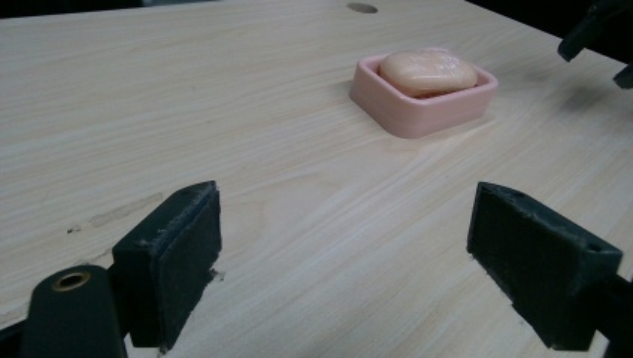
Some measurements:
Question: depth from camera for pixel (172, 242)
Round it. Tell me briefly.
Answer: The depth of pixel (172, 242) is 7 cm.

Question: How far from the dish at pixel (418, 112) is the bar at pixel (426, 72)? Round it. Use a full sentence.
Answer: Between the bar at pixel (426, 72) and the dish at pixel (418, 112), the distance is 4 cm.

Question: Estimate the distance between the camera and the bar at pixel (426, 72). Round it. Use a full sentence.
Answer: The bar at pixel (426, 72) is at a depth of 28 cm.

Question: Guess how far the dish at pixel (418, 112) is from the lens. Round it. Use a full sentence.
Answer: The camera depth at the dish at pixel (418, 112) is 26 cm.

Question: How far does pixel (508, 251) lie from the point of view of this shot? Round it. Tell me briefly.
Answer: The camera sees pixel (508, 251) at a depth of 8 cm.

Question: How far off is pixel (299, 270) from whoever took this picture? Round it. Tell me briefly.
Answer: The range from the camera to pixel (299, 270) is 18 cm.

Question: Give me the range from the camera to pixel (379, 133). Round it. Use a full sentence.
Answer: From where the picture was taken, pixel (379, 133) is about 28 cm away.

